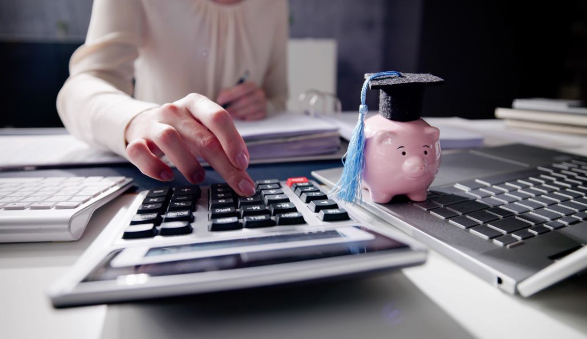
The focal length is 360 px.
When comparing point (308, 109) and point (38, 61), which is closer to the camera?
point (308, 109)

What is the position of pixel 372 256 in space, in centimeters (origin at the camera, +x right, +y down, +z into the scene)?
(5, 5, 21)

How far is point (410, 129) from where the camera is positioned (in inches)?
12.7

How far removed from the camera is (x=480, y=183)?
40 centimetres

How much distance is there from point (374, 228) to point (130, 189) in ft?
1.04

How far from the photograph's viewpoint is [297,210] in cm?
29

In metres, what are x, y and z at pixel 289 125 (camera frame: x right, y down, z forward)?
(-0.01, -0.07, 0.59)

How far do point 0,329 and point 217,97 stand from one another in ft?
2.90

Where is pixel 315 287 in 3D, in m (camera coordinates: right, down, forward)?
(0.02, 0.08, 0.25)

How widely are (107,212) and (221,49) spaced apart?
2.48ft

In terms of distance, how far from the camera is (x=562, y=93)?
2.52 m

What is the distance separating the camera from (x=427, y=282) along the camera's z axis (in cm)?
25

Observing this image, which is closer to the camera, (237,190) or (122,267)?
(122,267)

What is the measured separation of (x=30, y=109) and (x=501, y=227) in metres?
1.99

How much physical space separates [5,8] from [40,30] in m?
0.20

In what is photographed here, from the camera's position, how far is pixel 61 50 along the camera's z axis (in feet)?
5.31

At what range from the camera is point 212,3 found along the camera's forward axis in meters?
0.96

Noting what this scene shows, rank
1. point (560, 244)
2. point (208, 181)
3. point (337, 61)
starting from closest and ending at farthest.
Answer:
1. point (560, 244)
2. point (208, 181)
3. point (337, 61)

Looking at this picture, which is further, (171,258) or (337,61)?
(337,61)

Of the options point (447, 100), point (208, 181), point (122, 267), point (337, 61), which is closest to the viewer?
point (122, 267)

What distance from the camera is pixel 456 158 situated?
0.52 meters

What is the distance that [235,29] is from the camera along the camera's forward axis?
3.35 feet

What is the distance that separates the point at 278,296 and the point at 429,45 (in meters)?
2.30
